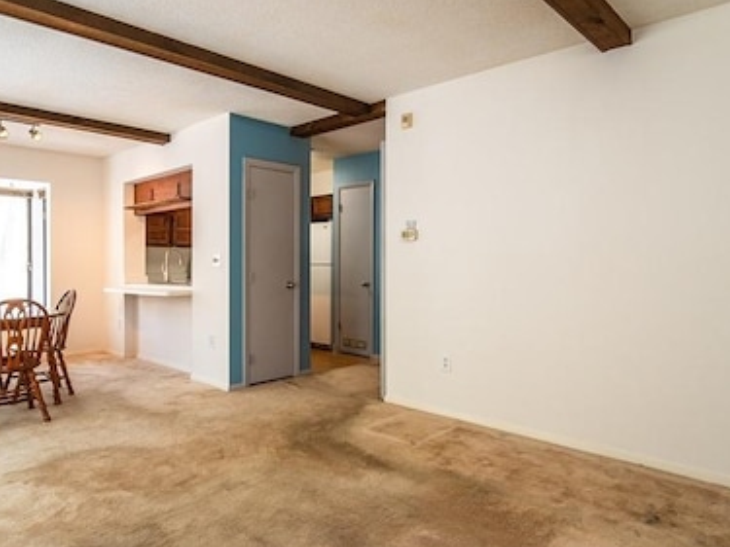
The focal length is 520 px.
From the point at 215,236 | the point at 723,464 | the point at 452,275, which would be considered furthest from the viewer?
the point at 215,236

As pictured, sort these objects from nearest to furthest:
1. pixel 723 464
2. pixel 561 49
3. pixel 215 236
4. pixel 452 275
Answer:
pixel 723 464 → pixel 561 49 → pixel 452 275 → pixel 215 236

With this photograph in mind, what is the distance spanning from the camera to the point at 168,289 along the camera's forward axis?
17.8 feet

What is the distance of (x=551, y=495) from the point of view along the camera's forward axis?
8.95 feet

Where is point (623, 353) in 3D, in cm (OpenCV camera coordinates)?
(158, 49, 324)

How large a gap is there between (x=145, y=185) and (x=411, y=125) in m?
3.78

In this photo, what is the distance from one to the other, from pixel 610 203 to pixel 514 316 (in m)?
0.97

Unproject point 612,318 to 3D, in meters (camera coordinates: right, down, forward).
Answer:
(1.53, 0.28, 3.28)

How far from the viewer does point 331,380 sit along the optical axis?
17.2 ft

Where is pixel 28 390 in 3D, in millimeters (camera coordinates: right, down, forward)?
(-2765, 956, 4209)

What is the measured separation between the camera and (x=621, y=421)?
324 cm

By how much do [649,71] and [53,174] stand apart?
6.51m

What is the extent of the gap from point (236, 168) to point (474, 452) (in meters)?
3.30

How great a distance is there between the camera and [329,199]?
23.1ft

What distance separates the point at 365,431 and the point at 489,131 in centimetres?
234

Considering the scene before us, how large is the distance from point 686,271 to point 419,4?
2.12m

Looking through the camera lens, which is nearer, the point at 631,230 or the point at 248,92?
the point at 631,230

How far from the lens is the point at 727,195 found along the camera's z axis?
113 inches

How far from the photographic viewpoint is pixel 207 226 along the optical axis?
16.9ft

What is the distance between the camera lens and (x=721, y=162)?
9.49 ft

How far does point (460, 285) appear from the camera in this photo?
158 inches

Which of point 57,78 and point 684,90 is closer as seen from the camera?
point 684,90

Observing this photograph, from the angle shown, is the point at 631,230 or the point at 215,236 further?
the point at 215,236
